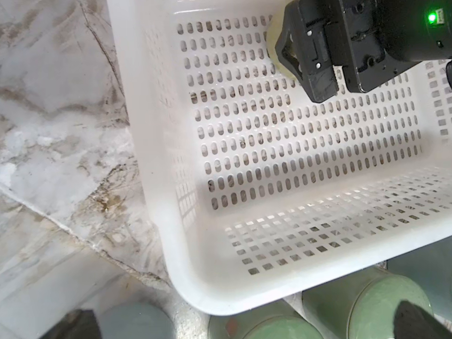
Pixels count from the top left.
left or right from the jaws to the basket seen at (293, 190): Right.
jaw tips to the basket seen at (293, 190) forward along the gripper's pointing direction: 20 centimetres.
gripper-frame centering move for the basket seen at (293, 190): 5 centimetres right; 9 centimetres down.
